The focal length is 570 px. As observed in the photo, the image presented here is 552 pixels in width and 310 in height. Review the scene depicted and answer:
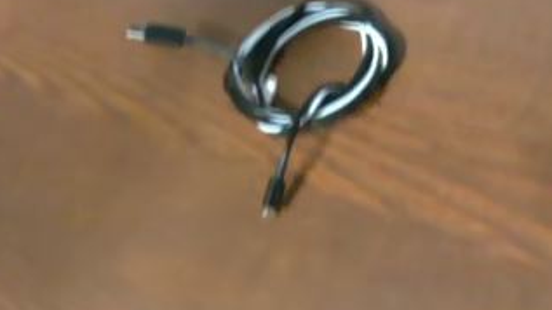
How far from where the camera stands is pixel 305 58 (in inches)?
17.23

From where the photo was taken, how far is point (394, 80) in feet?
1.297

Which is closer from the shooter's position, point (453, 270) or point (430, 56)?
point (453, 270)

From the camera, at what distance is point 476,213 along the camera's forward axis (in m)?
0.326

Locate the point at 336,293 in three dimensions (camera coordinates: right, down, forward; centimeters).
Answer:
(3.7, 8.5, 34.0)

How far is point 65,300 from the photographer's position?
423mm

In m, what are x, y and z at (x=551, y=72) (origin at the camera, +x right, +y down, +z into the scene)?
(0.179, -0.055, 0.349)

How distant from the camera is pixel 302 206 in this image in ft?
1.242

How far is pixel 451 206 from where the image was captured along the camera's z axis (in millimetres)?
335

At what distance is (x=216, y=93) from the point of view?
1.498 ft

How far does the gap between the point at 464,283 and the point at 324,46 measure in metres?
0.212

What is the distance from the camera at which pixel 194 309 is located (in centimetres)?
37.6

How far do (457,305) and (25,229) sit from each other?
33.7 cm

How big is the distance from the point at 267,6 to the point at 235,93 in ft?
0.327

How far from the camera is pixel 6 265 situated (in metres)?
0.461

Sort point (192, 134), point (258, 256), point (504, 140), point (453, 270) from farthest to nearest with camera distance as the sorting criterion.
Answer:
1. point (192, 134)
2. point (258, 256)
3. point (504, 140)
4. point (453, 270)

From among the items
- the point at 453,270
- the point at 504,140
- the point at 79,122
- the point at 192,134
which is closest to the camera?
the point at 453,270

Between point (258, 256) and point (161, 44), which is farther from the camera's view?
point (161, 44)

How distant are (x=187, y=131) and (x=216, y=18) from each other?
0.108 meters

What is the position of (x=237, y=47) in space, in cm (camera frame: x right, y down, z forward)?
(-2.8, -8.4, 47.1)

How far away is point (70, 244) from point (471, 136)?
30.0 cm

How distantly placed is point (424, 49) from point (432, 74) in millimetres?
23

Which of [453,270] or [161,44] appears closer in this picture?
[453,270]
